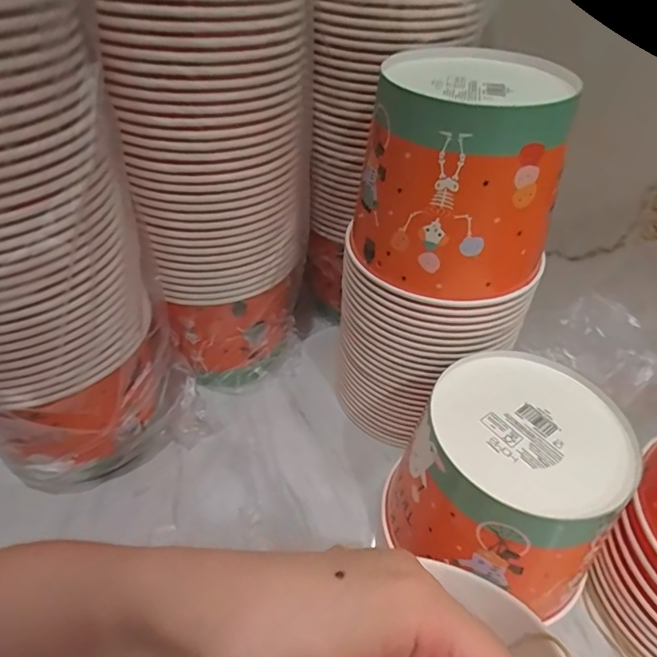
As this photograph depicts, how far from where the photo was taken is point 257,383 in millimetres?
530

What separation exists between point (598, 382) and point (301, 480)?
0.277m

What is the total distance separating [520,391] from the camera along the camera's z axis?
0.340 m

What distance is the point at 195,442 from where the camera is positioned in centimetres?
47.7

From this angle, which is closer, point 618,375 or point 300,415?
point 618,375

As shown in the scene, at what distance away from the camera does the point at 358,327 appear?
41.7 centimetres

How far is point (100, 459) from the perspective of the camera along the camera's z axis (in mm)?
421

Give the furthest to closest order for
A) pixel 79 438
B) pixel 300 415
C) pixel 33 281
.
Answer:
pixel 300 415 → pixel 79 438 → pixel 33 281

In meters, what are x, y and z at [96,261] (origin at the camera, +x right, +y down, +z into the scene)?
(-0.156, -0.045, 0.321)

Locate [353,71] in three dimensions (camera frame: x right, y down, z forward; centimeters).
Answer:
(2.1, -21.4, 39.6)

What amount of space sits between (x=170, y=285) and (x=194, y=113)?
0.149 metres

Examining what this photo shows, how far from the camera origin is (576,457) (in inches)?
11.90

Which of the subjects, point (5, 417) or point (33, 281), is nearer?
point (33, 281)

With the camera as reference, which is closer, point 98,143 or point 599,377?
point 98,143

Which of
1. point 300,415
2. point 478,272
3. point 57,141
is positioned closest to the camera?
point 57,141

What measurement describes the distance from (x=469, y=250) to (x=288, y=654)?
9.97 inches

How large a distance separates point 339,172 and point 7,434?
356mm

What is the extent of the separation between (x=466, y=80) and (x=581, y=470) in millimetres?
271

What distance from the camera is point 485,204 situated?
1.001 feet

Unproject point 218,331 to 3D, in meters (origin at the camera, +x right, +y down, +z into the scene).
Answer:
(-0.106, 0.003, 0.461)

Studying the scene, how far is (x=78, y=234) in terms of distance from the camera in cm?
29.7

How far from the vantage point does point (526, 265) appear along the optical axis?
1.165 feet

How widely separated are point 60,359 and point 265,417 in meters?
0.217
